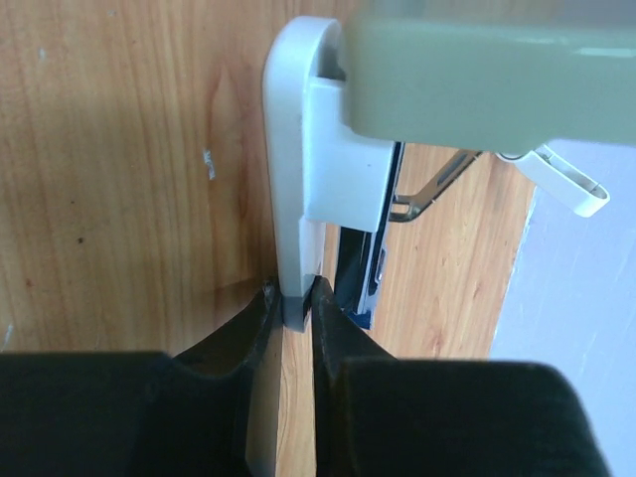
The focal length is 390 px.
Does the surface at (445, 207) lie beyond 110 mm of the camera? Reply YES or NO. YES
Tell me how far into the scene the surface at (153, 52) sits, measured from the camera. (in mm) 97 mm, roughly.
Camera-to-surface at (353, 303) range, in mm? 135 mm or so.
